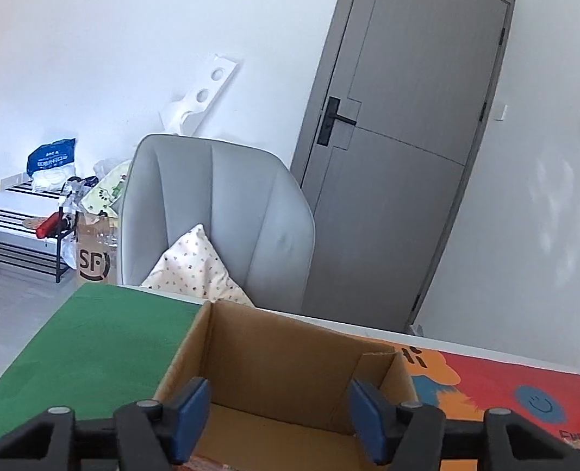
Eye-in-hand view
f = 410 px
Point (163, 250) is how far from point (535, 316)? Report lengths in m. 1.18 meters or so.
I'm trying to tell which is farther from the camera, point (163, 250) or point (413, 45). Point (413, 45) lies farther out.
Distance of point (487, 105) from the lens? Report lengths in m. I'd say 1.77 meters.
